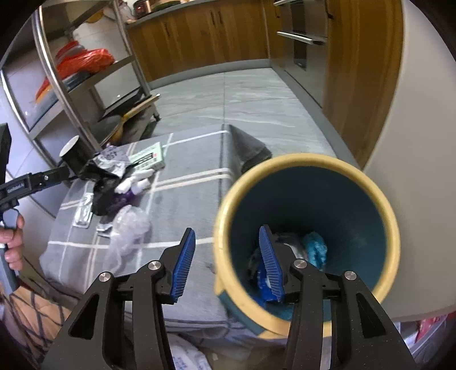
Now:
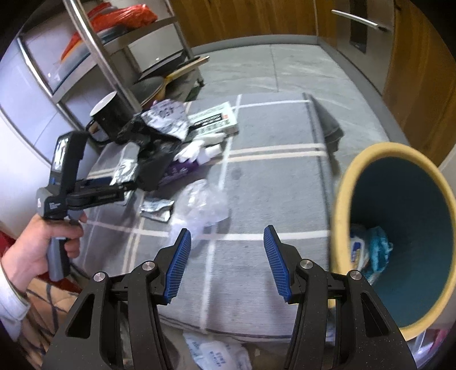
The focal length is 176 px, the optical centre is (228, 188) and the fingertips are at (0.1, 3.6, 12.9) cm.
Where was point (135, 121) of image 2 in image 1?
[89, 164]
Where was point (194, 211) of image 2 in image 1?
[122, 226]
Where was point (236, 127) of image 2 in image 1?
[162, 163]
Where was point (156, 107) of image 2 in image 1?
[104, 151]
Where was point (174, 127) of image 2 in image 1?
[116, 167]
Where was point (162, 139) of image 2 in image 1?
[107, 176]
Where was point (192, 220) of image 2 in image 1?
[122, 233]
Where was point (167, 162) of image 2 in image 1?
[111, 194]
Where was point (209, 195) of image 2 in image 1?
[132, 215]
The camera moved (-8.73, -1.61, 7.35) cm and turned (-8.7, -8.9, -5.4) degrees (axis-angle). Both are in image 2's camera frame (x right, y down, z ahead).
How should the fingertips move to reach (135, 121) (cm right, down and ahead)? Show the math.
Match in image 1: (89, 164)
Lens distortion: too large to triangulate
Estimated depth ~ 21.2 cm
Right of the camera ~ -13.2 cm
Down from the camera ~ -9.5 cm
From the fingertips = (right, down, depth) - fingertips = (-13.2, -9.5, 21.2) - (0.1, 3.6, 12.9) = (-13.3, -13.1, 8.3) cm
Would closing now pinch that exact spot? no
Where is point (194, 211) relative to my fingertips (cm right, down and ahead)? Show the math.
Match in image 1: (122, 226)
Lens distortion: too large to triangulate
Estimated depth ~ 17.0 cm
Right of the camera = (x - centre x) * depth / focal length = (194 - 228) * 17.0 / 176 = -3.3 cm
Down from the camera = (y - centre y) * depth / focal length = (211 - 188) * 17.0 / 176 = 2.2 cm
From the fingertips = (right, down, depth) - fingertips = (-3.3, 2.2, 17.0) - (0.1, 3.6, 12.9) = (-3.4, -1.4, 4.1) cm
Would closing now pinch that exact spot? no
